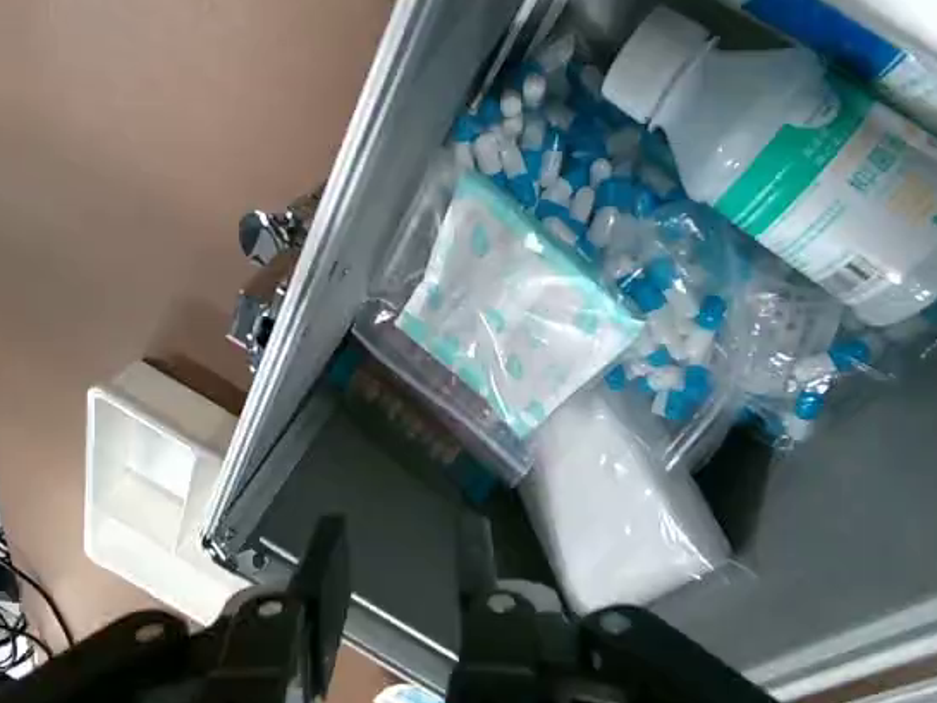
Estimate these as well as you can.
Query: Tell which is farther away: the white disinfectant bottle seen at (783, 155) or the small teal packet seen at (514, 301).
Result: The small teal packet is deeper.
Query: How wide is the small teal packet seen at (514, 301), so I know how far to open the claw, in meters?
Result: I'd estimate 0.063 meters.
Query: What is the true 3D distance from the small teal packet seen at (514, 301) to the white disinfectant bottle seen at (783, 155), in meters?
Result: ~0.081 meters
